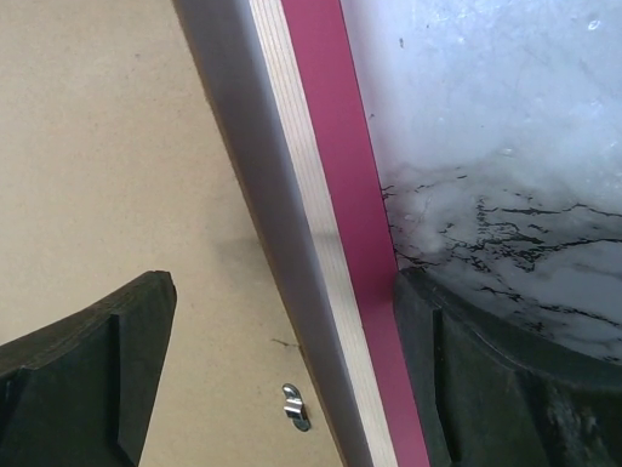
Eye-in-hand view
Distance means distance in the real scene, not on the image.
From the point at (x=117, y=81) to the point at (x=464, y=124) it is 11.9 cm.
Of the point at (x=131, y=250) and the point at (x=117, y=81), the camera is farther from the point at (x=131, y=250).
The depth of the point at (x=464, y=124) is 11.4 cm.
